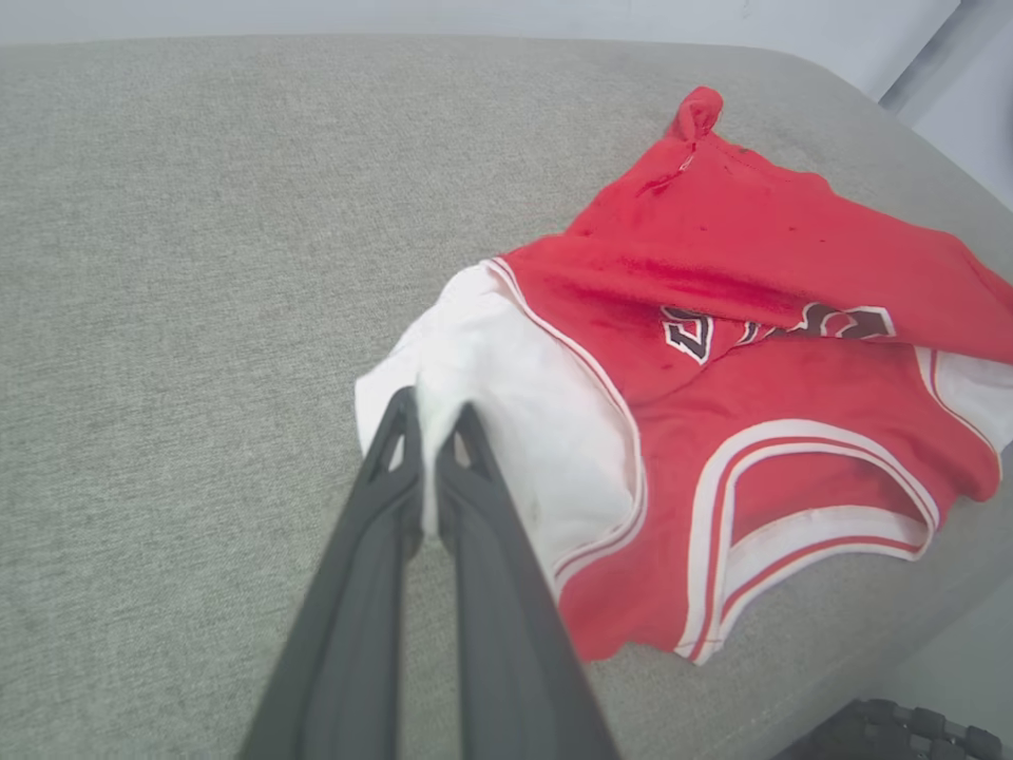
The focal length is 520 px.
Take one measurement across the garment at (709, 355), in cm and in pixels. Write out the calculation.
Physical span ≈ 22.0 cm
Opposite edges: (584, 211), (881, 553)
Apparent span = √((881 − 584)² + (553 − 211)²) = 453 px
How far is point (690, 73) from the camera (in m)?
0.454
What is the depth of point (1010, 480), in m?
0.274
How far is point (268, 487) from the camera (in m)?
0.187
